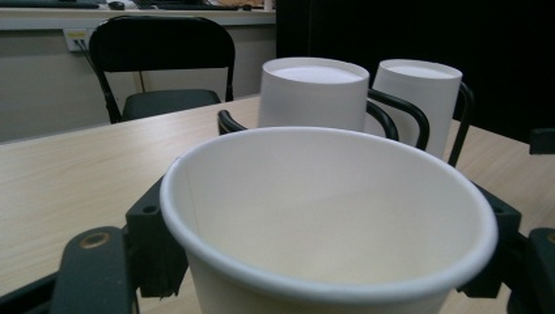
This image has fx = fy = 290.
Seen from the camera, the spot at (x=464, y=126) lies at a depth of 21.8 centimetres.
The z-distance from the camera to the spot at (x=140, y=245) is 7.0 centimetres.
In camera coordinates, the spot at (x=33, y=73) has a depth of 114.0 centimetres.
